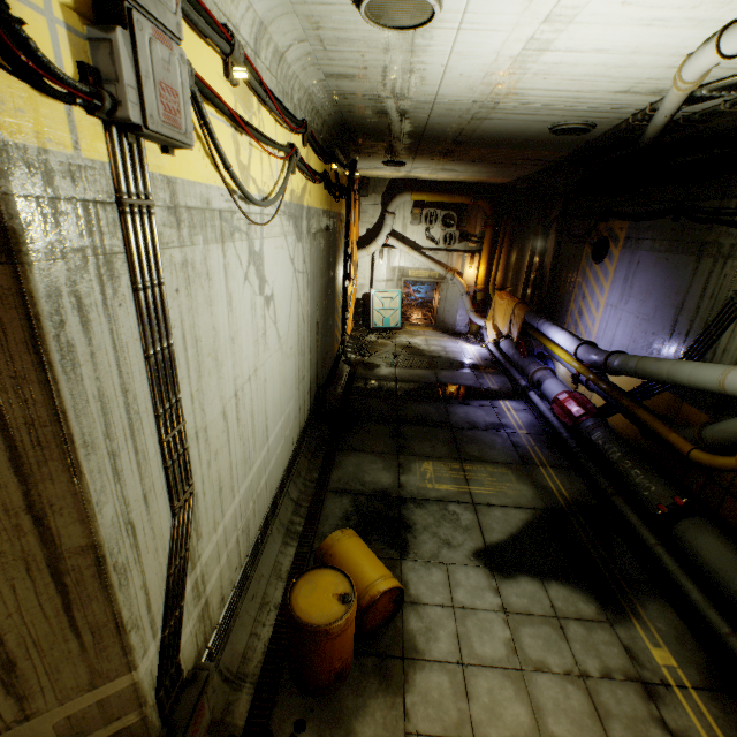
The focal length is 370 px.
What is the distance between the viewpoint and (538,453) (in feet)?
30.5

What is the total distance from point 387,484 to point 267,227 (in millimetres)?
5562

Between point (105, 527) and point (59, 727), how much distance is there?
1562 millimetres

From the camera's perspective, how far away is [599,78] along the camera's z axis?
504 centimetres

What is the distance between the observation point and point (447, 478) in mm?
8148

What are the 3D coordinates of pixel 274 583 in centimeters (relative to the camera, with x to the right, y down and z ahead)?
(-141, 322, 553)

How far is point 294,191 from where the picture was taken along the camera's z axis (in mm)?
5859

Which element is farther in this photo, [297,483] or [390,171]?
[390,171]

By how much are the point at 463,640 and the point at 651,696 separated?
2236mm

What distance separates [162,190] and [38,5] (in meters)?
1.01

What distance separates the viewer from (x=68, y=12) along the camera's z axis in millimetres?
1736

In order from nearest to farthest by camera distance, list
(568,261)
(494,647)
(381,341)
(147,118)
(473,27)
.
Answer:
(147,118), (473,27), (494,647), (568,261), (381,341)

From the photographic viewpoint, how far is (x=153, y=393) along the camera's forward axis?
258 centimetres

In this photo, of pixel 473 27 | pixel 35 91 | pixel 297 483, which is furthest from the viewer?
pixel 297 483

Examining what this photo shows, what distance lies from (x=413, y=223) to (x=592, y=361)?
37.1ft

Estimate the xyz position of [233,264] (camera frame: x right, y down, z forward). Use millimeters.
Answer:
(-1387, -1068, 3777)

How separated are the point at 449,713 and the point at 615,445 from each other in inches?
264

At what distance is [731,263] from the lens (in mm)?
7082

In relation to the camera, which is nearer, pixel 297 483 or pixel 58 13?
pixel 58 13

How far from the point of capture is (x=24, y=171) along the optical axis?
1588 millimetres

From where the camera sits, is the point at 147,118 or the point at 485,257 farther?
the point at 485,257

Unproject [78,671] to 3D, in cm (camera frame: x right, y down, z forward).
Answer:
(-191, 200, 243)

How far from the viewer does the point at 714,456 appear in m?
6.10
